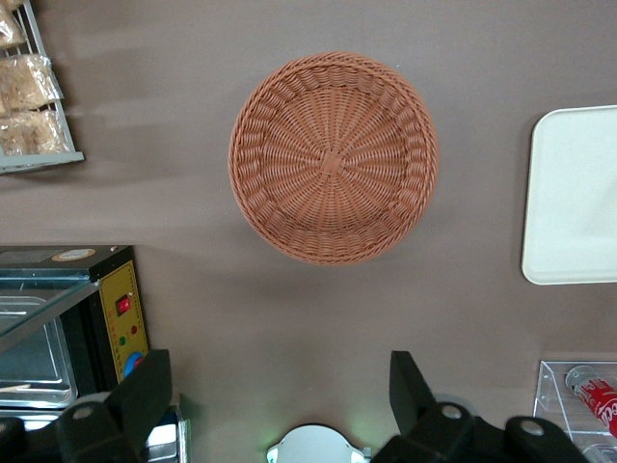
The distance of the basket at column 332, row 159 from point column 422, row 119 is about 14.1 cm.
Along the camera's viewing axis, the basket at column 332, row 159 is 56.1 cm out.
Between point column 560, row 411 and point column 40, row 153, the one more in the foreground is point column 40, row 153.
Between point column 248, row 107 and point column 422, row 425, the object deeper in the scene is point column 248, row 107.
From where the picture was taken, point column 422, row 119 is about 49.2 cm away.
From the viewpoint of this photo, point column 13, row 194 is 63.5 cm away.
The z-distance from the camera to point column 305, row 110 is 54.6 cm.
